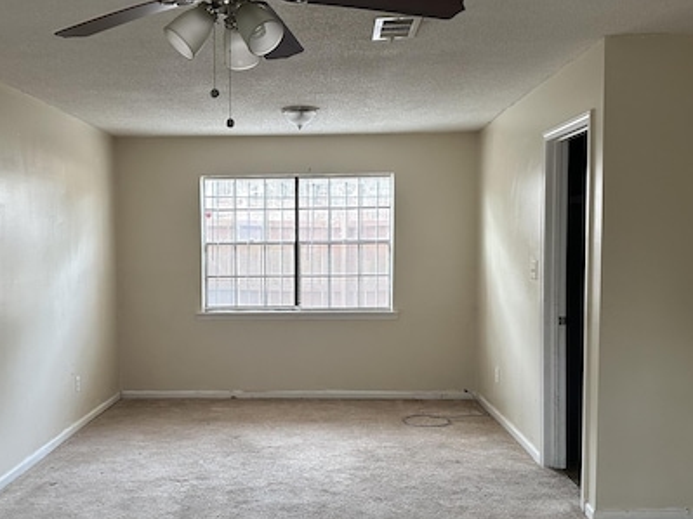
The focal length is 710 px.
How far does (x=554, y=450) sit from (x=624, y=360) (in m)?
1.20

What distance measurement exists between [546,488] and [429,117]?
9.27ft

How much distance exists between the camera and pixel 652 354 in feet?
11.5

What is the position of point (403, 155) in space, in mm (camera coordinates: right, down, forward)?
(494, -912, 6368)

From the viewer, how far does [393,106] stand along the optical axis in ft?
16.6

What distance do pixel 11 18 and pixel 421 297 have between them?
424 cm

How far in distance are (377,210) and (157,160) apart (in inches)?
79.6

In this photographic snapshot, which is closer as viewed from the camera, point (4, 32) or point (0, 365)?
point (4, 32)

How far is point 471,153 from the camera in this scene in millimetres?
6361

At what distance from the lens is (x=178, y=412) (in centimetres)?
581

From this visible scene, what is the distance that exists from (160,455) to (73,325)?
1275 millimetres

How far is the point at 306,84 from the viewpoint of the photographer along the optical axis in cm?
432

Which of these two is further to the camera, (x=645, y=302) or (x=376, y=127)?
(x=376, y=127)

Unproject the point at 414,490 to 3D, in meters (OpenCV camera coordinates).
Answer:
(0.38, 1.30, 3.99)

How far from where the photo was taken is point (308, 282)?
21.3 feet

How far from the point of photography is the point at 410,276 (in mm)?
6392

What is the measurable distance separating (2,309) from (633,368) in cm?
342

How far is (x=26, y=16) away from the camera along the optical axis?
9.60 ft

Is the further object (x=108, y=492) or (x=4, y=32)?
(x=108, y=492)

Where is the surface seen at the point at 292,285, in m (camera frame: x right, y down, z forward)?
(-0.50, 0.24, 6.48)

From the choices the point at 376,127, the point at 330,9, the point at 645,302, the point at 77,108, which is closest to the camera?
the point at 330,9

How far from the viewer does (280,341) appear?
637 centimetres

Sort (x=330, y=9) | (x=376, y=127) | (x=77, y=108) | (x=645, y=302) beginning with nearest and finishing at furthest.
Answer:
(x=330, y=9), (x=645, y=302), (x=77, y=108), (x=376, y=127)
